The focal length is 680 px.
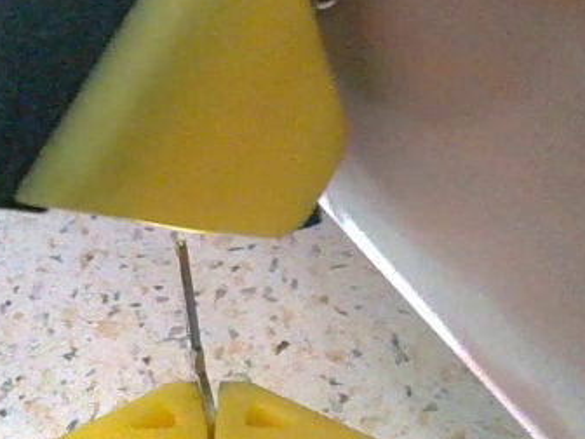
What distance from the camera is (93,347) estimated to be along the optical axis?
16.7 centimetres

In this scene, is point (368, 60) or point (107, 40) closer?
point (107, 40)

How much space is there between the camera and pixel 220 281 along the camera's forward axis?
17.1 centimetres

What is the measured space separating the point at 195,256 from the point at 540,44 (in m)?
0.123

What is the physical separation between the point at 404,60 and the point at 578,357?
43 millimetres

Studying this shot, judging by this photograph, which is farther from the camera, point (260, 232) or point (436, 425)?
point (436, 425)

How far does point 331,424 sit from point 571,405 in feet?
0.117

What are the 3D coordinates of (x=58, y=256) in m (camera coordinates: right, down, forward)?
(-0.063, 0.010, 0.179)

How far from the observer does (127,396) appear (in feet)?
0.530

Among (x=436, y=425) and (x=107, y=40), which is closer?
(x=107, y=40)

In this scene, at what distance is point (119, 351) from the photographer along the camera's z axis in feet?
0.546

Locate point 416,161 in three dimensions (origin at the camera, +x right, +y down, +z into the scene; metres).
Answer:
(0.016, -0.008, 0.094)

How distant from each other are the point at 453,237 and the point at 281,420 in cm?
3.6

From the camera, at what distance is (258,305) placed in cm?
16.7

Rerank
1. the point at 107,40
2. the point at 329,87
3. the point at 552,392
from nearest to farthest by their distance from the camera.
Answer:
the point at 107,40, the point at 329,87, the point at 552,392

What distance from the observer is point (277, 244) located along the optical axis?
0.569 ft

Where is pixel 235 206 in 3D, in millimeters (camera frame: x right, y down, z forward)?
(-6, -1, 73)

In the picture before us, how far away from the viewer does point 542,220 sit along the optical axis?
0.081 m

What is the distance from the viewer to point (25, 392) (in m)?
0.164

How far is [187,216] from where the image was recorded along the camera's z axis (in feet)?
0.218

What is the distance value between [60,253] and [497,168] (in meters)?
0.131

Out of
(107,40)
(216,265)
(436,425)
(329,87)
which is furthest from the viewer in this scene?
(216,265)
